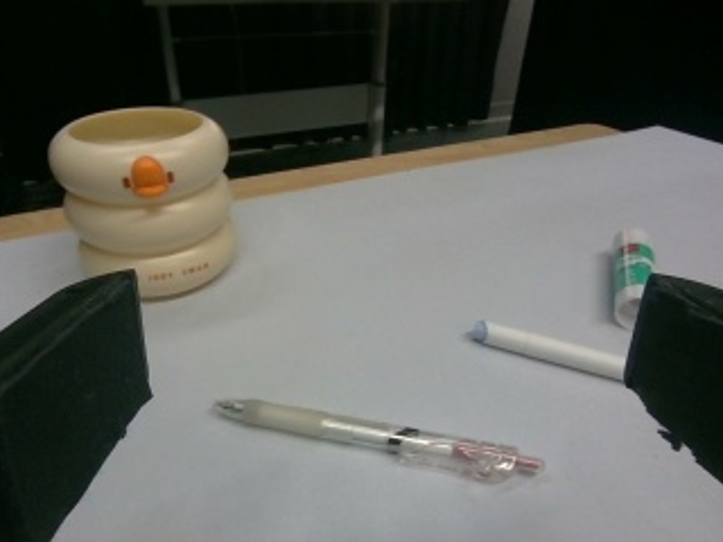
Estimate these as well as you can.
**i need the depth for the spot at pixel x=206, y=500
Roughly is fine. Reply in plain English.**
I'd estimate 197 mm.

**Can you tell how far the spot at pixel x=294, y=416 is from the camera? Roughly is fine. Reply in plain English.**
Maybe 227 mm.

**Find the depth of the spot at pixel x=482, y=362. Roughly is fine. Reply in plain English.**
Close to 274 mm.

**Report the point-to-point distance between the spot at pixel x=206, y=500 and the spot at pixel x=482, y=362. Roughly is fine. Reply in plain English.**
The distance is about 157 mm.

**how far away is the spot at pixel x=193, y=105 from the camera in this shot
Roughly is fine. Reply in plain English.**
Estimated at 1634 mm.

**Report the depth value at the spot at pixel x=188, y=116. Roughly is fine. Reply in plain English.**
Approximately 319 mm.

